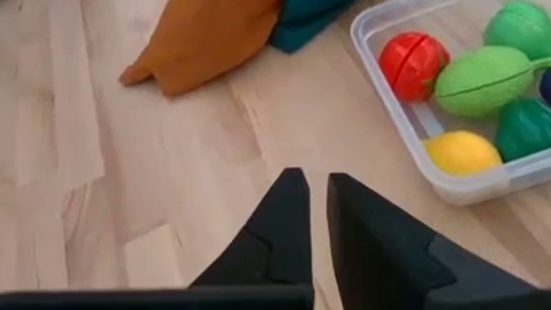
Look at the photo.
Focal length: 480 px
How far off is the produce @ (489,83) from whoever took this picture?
~33.7 cm
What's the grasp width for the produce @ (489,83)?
~4.5 cm
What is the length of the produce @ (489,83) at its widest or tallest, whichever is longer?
~6.8 cm
